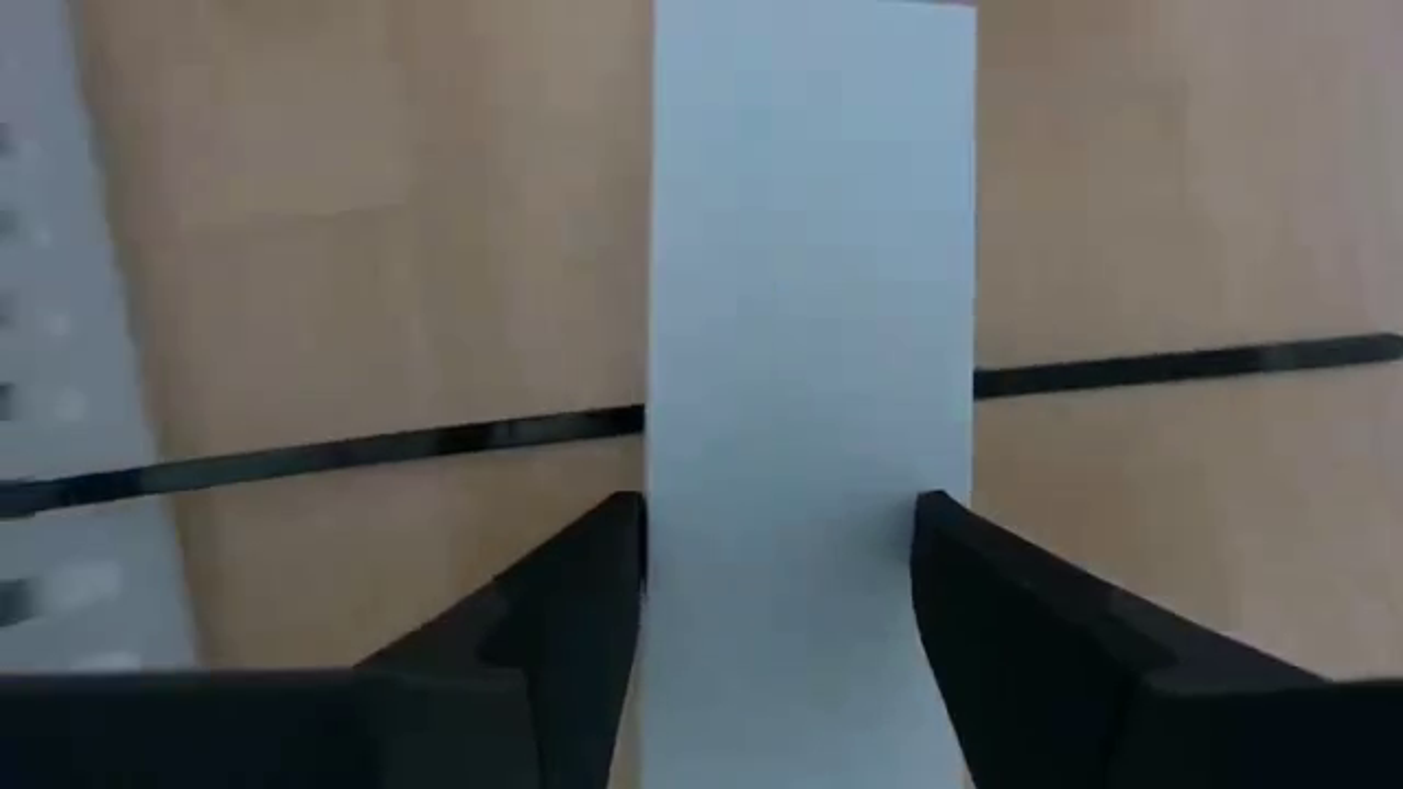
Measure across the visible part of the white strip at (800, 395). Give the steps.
Real size ≈ 4.8 cm
Edges: (651, 392), (969, 399)
Apparent size = √((969 - 651)² + (399 - 392)²) = 318 px
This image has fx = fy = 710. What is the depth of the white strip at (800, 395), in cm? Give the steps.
Distance from the camera = focal length · real size / apparent size = 710 · 4.8 / 318 = 10.7 cm
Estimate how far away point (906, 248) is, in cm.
10.6
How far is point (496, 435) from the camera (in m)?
0.13
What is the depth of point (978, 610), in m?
0.08
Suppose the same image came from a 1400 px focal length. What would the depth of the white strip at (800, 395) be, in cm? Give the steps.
Distance from the camera = focal length · real size / apparent size = 1400 · 4.8 / 318 = 21.1 cm
